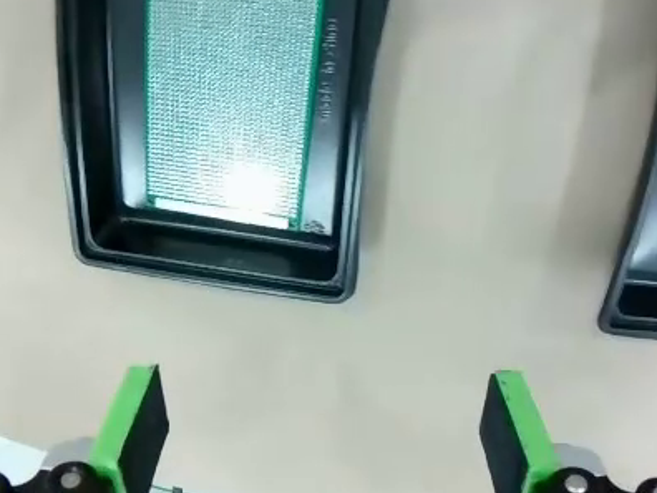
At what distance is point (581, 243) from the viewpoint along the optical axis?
0.891 ft

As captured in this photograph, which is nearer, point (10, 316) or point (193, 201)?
point (193, 201)

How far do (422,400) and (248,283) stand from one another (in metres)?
0.129

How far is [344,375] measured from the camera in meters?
0.329

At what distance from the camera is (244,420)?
35.7 cm

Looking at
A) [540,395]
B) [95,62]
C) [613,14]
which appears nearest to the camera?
[613,14]

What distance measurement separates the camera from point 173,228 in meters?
0.294

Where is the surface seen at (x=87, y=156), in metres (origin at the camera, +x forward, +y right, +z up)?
(0.258, -0.112, 0.041)

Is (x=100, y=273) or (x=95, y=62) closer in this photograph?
(x=95, y=62)

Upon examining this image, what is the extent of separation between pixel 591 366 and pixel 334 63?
213 mm

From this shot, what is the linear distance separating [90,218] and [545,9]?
229 mm

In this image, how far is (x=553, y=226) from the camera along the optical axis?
10.62 inches

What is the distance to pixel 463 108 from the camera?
0.250 m

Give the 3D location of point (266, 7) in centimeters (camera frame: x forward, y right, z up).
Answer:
(23.9, -2.6, 10.2)

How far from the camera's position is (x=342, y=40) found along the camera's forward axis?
0.791 feet

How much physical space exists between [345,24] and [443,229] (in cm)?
10.6

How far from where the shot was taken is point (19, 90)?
273 millimetres
